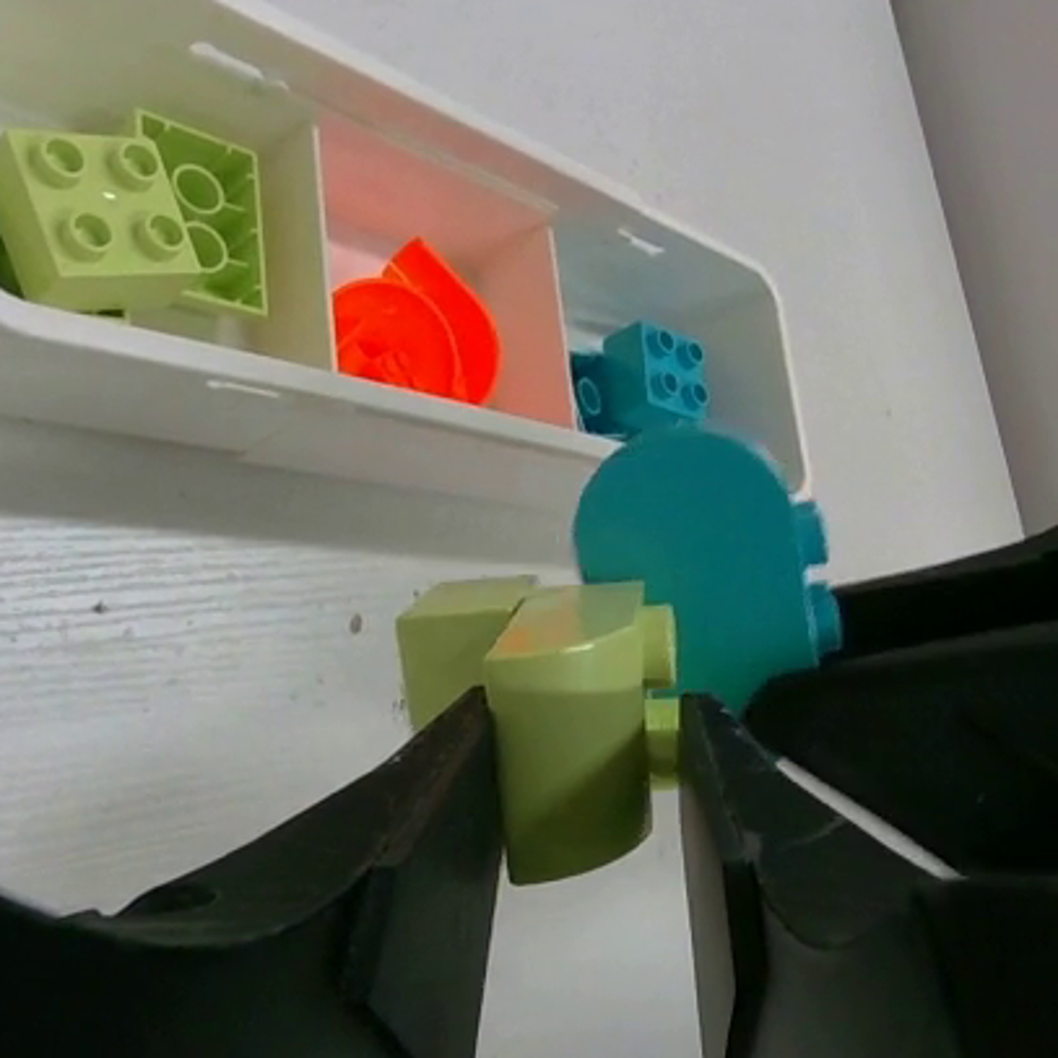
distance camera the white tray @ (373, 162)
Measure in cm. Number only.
29
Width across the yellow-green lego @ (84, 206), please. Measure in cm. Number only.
4
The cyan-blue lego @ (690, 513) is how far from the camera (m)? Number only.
0.18
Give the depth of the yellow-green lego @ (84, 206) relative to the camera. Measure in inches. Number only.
8
